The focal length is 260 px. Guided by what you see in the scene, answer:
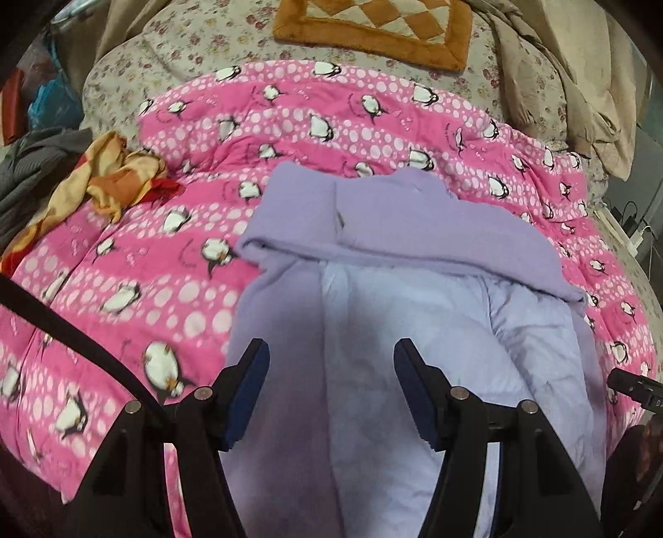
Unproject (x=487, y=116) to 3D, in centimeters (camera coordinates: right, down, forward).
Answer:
(29.9, -31.0, 34.8)

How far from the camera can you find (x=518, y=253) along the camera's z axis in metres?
0.252

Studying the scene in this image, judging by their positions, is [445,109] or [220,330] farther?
[445,109]

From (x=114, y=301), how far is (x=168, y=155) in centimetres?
29.5

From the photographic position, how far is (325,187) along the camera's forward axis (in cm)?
28.7

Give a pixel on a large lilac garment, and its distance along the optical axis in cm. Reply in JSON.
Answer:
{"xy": [414, 231], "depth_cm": 24.9}

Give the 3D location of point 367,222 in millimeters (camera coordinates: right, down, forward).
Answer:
(35, -54, 246)

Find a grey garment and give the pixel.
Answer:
(29, 165)

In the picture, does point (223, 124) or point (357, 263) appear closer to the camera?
point (357, 263)

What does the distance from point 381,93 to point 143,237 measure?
17.46 inches

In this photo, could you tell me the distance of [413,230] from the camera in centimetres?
25.0

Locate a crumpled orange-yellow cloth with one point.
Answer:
(108,182)

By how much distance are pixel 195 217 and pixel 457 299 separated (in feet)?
1.001

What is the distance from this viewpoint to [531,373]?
0.487ft

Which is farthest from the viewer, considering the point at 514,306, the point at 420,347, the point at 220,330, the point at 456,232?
the point at 456,232

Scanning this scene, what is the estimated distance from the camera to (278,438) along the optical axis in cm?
13.3

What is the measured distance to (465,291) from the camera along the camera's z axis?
214 millimetres

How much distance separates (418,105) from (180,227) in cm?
43.3

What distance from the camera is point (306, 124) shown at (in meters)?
0.365

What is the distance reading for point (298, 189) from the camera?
27.7 centimetres

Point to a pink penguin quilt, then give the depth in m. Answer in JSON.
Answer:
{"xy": [124, 282], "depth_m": 0.208}
